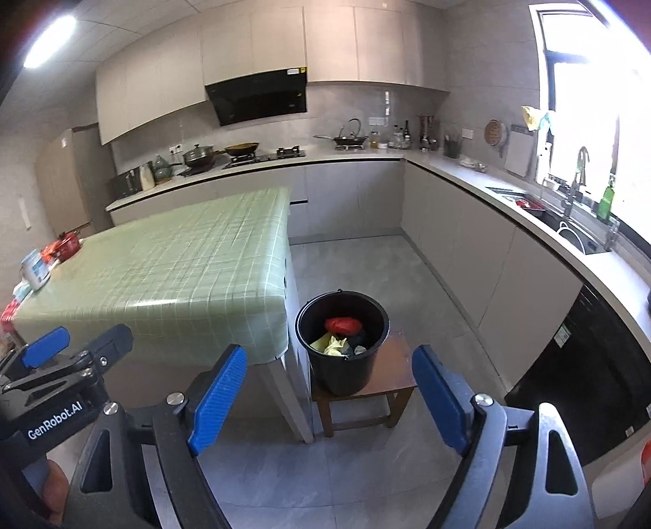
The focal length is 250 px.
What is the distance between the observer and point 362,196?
2.08 meters

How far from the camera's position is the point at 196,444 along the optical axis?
6.6 centimetres

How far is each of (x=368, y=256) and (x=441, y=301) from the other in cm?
74.3

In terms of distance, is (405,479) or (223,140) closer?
(405,479)

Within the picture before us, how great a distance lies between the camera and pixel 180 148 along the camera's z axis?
202.2cm

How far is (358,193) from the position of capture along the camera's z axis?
205.5 cm

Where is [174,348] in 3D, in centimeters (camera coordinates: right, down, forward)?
(-31.2, 14.0, 43.1)

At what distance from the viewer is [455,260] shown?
1432mm

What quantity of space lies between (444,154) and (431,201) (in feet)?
2.61

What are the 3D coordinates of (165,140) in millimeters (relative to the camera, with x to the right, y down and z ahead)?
(-1701, -1469, 1927)

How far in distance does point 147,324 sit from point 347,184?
6.247 feet

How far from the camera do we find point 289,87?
1.67m

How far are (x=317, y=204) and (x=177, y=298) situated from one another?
1818 millimetres

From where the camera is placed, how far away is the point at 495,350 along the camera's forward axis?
1087 millimetres

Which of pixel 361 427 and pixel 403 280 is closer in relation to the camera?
pixel 361 427

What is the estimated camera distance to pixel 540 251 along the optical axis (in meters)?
0.73

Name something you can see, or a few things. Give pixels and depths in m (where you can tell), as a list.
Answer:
- low brown stool (393, 377): 0.738 m
- black bucket (341, 344): 0.679 m
- table (171, 265): 0.526 m
- sink (570, 232)

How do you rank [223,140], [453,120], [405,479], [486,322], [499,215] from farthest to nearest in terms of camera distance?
[223,140] → [453,120] → [486,322] → [499,215] → [405,479]
